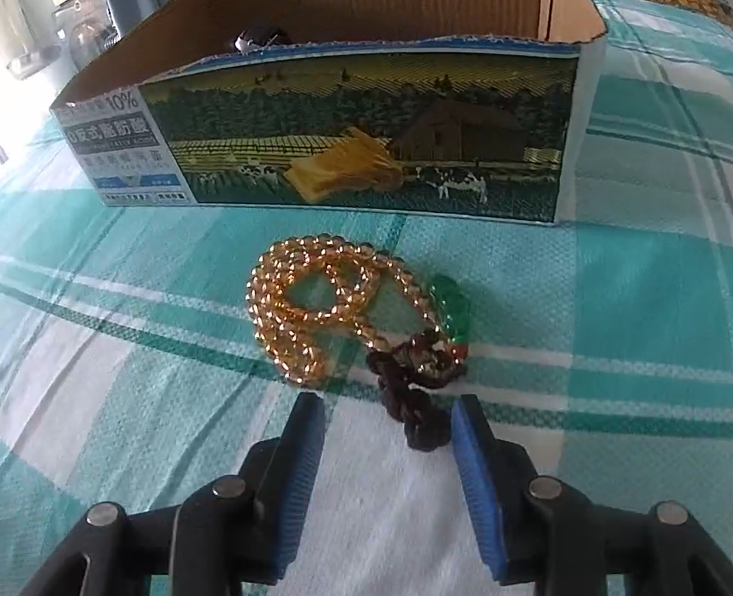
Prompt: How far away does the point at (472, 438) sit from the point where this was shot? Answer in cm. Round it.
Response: The point at (472, 438) has a depth from the camera of 9 cm.

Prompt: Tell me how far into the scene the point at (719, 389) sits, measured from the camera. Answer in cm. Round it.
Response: Seen from the camera, the point at (719, 389) lies at a depth of 12 cm.

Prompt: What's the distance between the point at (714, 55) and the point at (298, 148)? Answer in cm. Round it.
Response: Measured in 3D, the distance from the point at (714, 55) to the point at (298, 148) is 45 cm.

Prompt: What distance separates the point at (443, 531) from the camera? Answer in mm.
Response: The camera sees the point at (443, 531) at a depth of 116 mm.

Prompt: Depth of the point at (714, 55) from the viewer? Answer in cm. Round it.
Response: The camera sees the point at (714, 55) at a depth of 29 cm.

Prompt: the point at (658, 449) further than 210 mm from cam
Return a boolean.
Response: false

